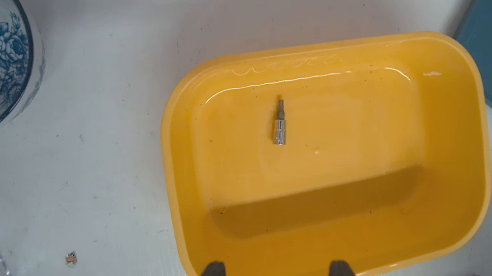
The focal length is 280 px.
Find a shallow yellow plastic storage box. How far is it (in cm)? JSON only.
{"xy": [370, 192], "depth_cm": 27.8}
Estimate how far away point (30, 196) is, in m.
0.232
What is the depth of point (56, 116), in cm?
23.4
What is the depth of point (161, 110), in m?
0.246
